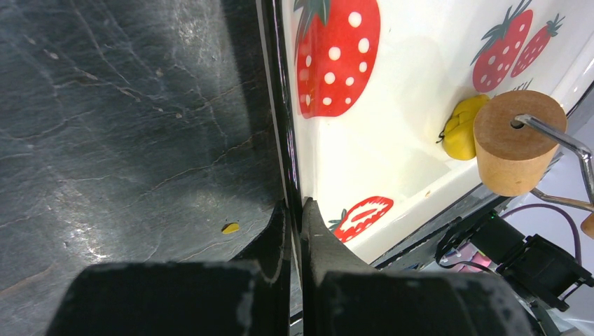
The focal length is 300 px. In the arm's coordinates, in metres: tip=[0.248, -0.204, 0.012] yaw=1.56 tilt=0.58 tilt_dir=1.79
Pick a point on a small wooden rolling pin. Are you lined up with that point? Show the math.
Small wooden rolling pin: pixel (517, 140)
Where the gripper would land: (290, 197)
Gap right in the picture ~ 0.111 m
Gap up in the picture ~ 0.019 m
Picture right, in the arm's axes = (cos(yaw), sin(yaw)) = (cos(1.56), sin(1.56)) = (0.011, 1.000)
Picture up, in the arm's axes = (-sin(yaw), cos(yaw)) = (-1.000, 0.011)
Move = gap right * picture right + gap up * picture up = 0.111 * (0.011, 1.000) + 0.019 * (-1.000, 0.011) = (-0.018, 0.111) m
New position = tip + move = (0.248, -0.204) + (-0.018, 0.111) = (0.230, -0.093) m
Length of the move = sqrt((-0.018)**2 + 0.111**2) = 0.112 m
Lined up (within 0.02 m)? 0.112 >= 0.02, so no
